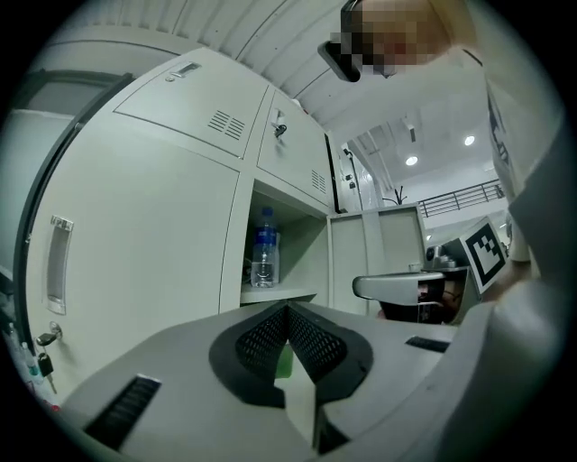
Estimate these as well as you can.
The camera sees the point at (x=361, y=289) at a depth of 134 millimetres.
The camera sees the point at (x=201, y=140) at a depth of 177 millimetres.
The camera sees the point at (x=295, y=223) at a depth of 518 millimetres.
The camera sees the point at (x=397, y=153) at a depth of 3840 millimetres.
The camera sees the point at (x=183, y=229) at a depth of 147 millimetres.
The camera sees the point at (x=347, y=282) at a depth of 326 millimetres.
